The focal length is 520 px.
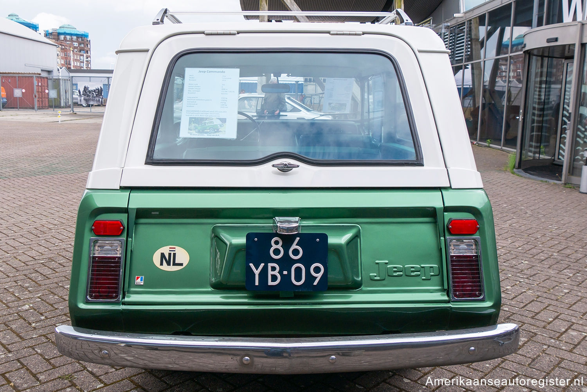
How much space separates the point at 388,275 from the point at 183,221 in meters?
0.95

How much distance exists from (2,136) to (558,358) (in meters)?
18.1

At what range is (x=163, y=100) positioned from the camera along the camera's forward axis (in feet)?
8.14

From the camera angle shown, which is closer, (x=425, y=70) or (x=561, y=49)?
(x=425, y=70)

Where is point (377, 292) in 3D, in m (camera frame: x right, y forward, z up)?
(0.38, 2.35, -0.43)

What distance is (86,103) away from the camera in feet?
126

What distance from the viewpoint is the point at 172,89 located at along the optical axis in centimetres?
252

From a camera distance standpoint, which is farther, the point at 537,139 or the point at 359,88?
the point at 537,139

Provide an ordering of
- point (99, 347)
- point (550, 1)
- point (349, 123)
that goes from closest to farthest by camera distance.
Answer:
1. point (99, 347)
2. point (349, 123)
3. point (550, 1)

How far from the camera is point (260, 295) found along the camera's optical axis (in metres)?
2.33

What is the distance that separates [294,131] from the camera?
2.55 m

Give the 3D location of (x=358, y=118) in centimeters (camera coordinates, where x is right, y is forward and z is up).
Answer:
(33, 267, 40)

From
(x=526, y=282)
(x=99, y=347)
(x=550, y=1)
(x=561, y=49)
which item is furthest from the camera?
(x=550, y=1)

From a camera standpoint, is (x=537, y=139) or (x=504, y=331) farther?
(x=537, y=139)

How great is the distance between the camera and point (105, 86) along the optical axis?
36.1 meters

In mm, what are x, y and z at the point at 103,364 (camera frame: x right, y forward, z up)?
(-800, 2197, -707)

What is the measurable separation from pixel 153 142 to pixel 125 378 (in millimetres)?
1446

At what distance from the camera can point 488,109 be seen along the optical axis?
15172 mm

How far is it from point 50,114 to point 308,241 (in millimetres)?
34701

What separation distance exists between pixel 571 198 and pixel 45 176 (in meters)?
9.24

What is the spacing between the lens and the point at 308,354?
2092 mm

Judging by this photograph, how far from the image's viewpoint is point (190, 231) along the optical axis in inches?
91.3

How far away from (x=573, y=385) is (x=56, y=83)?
1671 inches
